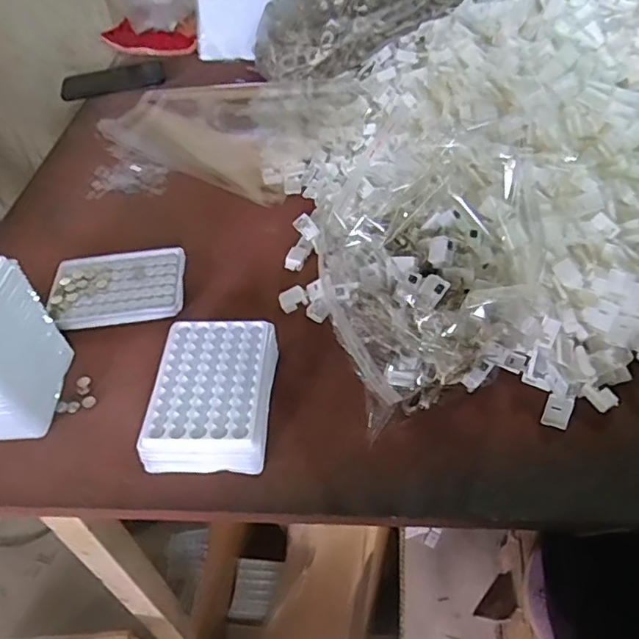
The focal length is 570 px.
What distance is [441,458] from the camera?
43.8cm

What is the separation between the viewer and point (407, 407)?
0.461 meters

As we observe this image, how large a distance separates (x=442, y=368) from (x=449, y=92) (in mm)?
348

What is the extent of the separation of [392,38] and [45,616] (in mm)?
1033

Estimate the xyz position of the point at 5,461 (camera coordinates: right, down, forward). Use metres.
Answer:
(-0.250, 0.113, 0.452)

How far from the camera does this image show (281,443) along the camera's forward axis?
457 millimetres

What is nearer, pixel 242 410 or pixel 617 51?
pixel 242 410

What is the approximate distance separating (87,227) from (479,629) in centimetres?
90.5

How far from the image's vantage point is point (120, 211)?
67.7 centimetres

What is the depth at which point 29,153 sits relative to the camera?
3.927 feet

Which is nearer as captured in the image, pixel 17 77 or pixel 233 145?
pixel 233 145

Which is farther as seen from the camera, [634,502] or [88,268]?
[88,268]

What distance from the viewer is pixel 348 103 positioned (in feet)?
2.432

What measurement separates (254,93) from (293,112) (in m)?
0.073

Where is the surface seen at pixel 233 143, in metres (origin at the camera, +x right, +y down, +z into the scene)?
(-0.113, -0.231, 0.747)

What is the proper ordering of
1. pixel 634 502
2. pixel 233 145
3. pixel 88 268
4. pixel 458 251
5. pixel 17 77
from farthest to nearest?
pixel 17 77 → pixel 233 145 → pixel 88 268 → pixel 458 251 → pixel 634 502

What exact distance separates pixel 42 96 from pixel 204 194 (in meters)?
0.625

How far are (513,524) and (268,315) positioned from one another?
28.7cm

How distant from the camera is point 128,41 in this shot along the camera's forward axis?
100.8 centimetres

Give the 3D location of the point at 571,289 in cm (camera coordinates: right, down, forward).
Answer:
(21.8, -2.6, 49.1)

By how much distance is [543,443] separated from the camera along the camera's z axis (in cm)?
44.6

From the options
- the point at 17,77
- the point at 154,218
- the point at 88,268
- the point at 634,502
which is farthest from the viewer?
the point at 17,77

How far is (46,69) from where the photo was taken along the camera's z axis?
105.9 centimetres
